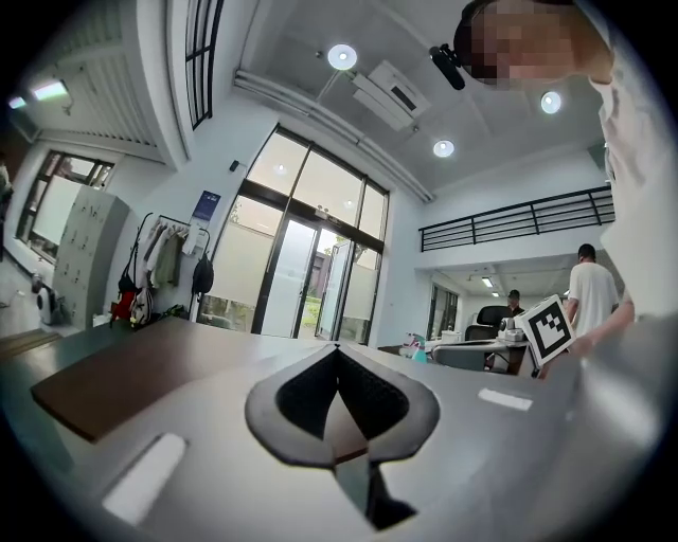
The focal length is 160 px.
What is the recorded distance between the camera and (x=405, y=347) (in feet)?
11.851

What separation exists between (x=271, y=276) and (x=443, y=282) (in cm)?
557.4

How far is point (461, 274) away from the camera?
4.582 meters

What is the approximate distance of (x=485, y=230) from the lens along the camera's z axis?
2973 millimetres

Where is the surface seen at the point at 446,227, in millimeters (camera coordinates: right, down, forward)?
(2988, -1160, 3887)

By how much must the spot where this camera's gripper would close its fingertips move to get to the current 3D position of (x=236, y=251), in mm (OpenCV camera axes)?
(-1650, -334, 2216)

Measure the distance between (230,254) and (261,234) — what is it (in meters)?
0.609

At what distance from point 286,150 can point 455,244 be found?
455.8 cm

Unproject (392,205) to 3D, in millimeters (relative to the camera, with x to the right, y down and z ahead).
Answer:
(1478, -1734, 4119)

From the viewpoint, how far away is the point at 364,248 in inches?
148.45

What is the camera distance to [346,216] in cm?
353.6

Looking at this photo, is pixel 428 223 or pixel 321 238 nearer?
pixel 321 238

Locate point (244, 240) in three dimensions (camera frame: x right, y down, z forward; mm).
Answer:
(-1551, -460, 2394)

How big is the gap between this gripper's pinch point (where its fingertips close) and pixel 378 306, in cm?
371.7

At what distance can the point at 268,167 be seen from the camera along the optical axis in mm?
2622

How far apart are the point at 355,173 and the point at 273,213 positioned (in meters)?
2.408

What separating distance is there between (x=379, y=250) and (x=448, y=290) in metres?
4.126

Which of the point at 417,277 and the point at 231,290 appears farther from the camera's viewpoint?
the point at 417,277

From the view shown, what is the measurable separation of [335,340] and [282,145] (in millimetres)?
4196

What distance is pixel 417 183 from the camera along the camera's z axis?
4.050 metres

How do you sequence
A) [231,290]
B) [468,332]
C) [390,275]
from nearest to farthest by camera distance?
[468,332]
[231,290]
[390,275]

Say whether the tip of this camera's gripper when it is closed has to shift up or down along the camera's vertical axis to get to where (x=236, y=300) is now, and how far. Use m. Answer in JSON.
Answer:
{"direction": "down", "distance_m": 0.449}

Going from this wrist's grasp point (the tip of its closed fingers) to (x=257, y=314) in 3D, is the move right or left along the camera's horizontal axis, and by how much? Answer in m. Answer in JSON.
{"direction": "left", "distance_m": 1.337}

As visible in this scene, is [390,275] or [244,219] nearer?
[244,219]

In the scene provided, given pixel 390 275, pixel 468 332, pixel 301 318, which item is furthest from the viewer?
pixel 390 275

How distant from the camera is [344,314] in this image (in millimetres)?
3303

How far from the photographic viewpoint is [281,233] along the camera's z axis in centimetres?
270.3
